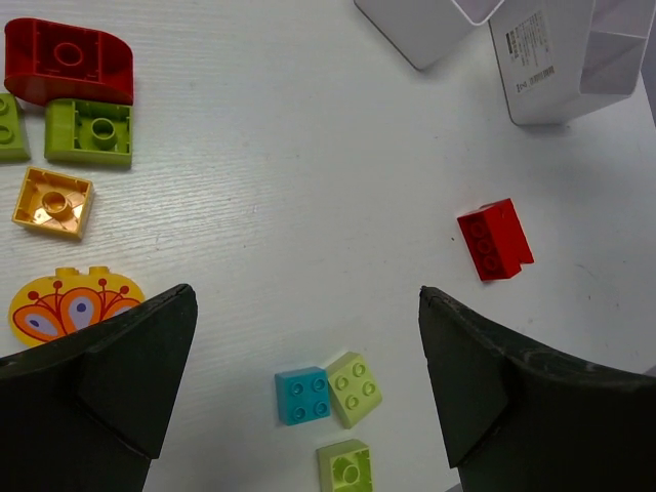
Q: If the green brick near (x=89, y=132) were picked up and set down at the label, which way would it have moved across the image: left or right?
A) left
B) right
A: B
Q: If the label stays put, does the green brick near (x=89, y=132) need a nudge closer to the camera or farther from the camera to meet it?
A) closer
B) farther
A: B
Q: On screen, is the label positioned down or up compared with the green brick near (x=89, y=132)?
A) down
B) up
A: B
